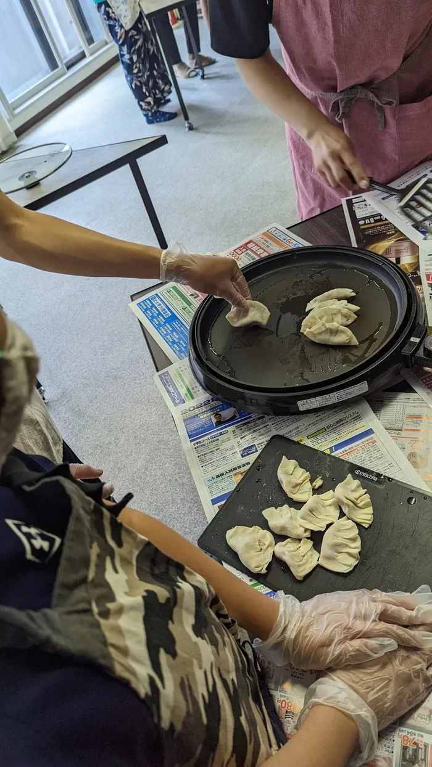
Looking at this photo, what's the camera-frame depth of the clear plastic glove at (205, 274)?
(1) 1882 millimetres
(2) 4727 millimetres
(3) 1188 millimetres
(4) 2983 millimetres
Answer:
(3)
